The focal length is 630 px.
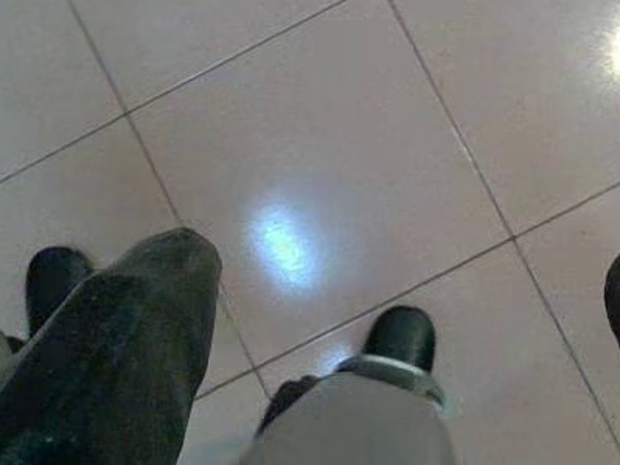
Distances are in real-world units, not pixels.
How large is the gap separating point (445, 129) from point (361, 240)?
0.137 meters

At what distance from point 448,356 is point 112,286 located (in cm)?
57.8

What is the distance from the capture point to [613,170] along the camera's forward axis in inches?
22.97

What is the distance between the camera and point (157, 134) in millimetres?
658

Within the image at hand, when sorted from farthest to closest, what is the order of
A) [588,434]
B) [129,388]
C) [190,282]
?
1. [588,434]
2. [190,282]
3. [129,388]

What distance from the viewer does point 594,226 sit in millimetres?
591

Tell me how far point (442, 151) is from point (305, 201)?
145mm

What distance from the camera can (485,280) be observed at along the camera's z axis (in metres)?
0.614

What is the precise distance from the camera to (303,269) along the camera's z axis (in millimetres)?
641

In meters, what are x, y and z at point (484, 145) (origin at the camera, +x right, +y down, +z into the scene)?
(0.171, -0.085, 0.606)

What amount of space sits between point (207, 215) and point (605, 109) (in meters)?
0.405

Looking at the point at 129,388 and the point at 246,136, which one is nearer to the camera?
the point at 129,388

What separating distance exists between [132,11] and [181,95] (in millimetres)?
97

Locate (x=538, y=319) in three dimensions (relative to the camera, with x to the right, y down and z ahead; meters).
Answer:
(0.226, 0.086, 0.606)

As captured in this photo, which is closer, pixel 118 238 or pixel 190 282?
pixel 190 282

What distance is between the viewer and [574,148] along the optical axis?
1.935ft

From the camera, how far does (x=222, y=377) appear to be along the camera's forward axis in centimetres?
65.1

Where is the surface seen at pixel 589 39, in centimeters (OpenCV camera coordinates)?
(26.9, -18.5, 58.4)

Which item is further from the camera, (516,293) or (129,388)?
(516,293)

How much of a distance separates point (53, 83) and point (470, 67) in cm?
42.2

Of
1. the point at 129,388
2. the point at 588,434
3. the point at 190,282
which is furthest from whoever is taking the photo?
the point at 588,434

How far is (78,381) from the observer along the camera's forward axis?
0.206 feet

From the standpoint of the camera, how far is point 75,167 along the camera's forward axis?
0.671 m
